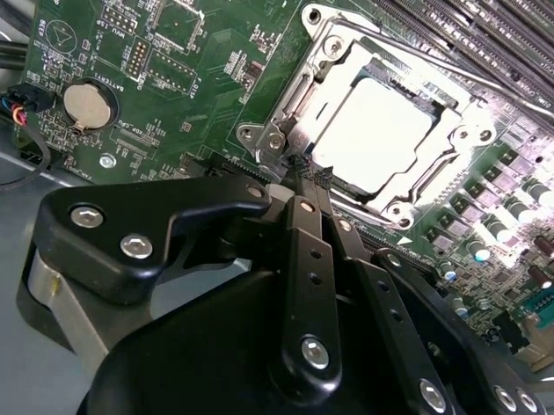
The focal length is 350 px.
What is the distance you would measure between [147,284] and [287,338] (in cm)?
3.0

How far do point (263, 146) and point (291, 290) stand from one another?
0.096 metres

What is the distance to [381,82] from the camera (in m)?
0.142

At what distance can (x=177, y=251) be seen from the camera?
94 millimetres

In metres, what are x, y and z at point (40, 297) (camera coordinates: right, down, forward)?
(-0.052, 0.020, 0.076)

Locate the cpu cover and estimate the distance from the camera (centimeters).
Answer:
(455, 128), 15.2 centimeters

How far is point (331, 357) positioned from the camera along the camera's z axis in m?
0.063

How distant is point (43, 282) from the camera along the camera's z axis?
0.074 meters

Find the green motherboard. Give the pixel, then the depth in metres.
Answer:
(174,76), 0.148 metres

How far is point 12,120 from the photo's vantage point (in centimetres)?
17.2

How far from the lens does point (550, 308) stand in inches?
8.01

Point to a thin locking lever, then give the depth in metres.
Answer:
[477, 77], 0.144 metres

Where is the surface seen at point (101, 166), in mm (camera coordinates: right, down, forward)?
(-86, -20, 171)

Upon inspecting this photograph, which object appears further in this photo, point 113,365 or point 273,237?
point 273,237

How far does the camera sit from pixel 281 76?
0.482 ft

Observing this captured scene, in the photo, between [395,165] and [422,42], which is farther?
[395,165]

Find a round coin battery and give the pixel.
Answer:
(90, 102)

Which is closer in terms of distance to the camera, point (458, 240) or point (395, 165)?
point (395, 165)

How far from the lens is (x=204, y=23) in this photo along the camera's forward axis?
138 mm

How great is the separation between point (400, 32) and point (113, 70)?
0.119 meters
